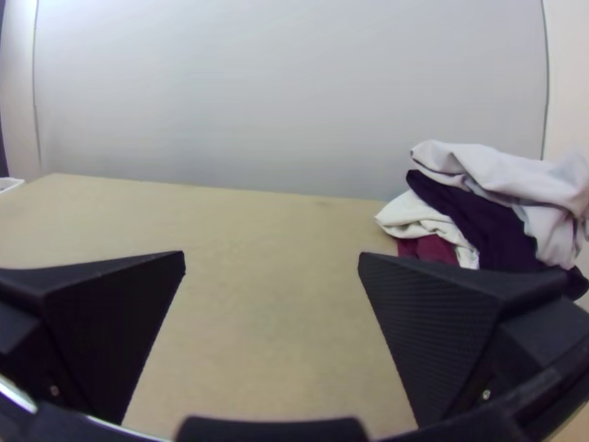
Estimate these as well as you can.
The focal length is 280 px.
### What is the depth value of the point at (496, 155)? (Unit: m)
0.281 m

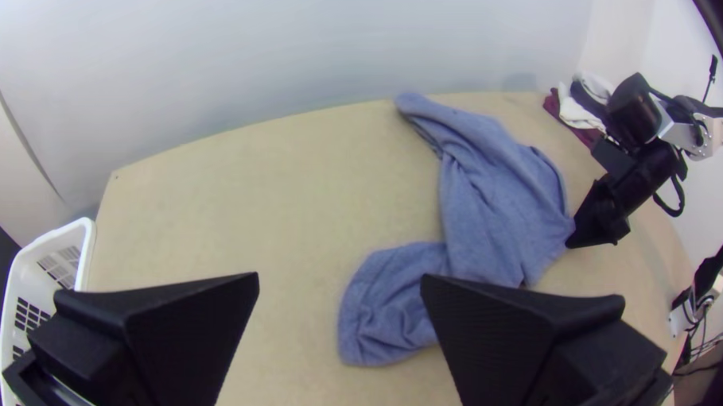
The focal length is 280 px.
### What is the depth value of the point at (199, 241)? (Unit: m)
0.298 m

